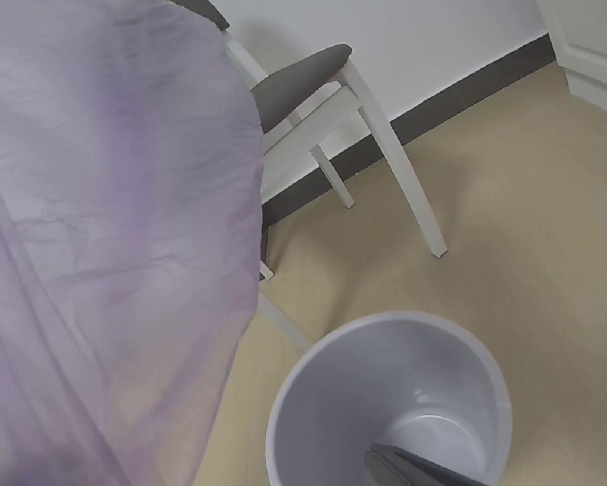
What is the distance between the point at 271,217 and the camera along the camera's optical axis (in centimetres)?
115.7

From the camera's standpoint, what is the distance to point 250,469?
490mm

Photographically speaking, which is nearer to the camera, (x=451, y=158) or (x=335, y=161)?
(x=451, y=158)

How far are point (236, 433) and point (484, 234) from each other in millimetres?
670

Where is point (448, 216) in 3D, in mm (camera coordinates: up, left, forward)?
(65, -330, 694)

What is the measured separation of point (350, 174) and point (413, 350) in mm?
821

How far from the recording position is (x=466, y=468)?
337mm

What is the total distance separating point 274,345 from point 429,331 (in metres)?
0.500

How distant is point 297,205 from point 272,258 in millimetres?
234

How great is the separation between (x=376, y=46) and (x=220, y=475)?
117.0cm

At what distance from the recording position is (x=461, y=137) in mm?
864

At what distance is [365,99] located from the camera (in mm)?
459

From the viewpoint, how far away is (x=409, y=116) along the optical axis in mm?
964

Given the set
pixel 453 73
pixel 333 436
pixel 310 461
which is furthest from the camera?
pixel 453 73

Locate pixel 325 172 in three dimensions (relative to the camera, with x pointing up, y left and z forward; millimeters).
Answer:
(200, -64, 893)

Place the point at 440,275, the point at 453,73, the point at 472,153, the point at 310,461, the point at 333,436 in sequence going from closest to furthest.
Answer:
the point at 310,461 → the point at 333,436 → the point at 440,275 → the point at 472,153 → the point at 453,73

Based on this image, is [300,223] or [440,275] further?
[300,223]

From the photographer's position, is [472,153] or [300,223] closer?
[472,153]

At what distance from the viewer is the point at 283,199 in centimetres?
111.3

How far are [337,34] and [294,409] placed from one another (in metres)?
0.935

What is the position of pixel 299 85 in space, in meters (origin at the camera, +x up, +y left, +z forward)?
(0.211, -0.002, 0.403)

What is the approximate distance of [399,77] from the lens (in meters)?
0.902

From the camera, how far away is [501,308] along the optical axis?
48.2 cm
